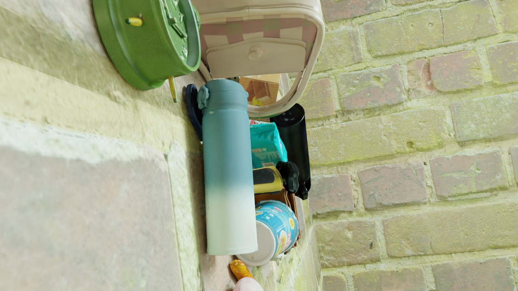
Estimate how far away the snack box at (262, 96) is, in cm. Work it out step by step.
Edge pixels: (239, 83), (279, 83)
Real span across the view ≈ 8.1 cm
Span in pixels = 279 - 239 = 40 px
Focal length ≈ 370 px
Distance = focal length × real span / span in pixels = 370 × 8.1 / 40 = 74.9 cm
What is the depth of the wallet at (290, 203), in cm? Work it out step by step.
Edge pixels: (254, 195), (297, 246)
Real span across the view ≈ 12.7 cm
Span in pixels = √((297 - 254)² + (246 - 195)²) = 67 px
Distance = focal length × real span / span in pixels = 370 × 12.7 / 67 = 70.1 cm
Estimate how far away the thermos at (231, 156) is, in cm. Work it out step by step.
Edge pixels: (222, 79), (232, 255)
Real span across the view ≈ 22.5 cm
Span in pixels = √((232 - 222)² + (255 - 79)²) = 176 px
Distance = focal length × real span / span in pixels = 370 × 22.5 / 176 = 47.3 cm
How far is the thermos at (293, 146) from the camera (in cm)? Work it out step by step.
Edge pixels: (278, 115), (306, 199)
Real span across the view ≈ 18.6 cm
Span in pixels = √((306 - 278)² + (199 - 115)²) = 89 px
Distance = focal length × real span / span in pixels = 370 × 18.6 / 89 = 77.3 cm
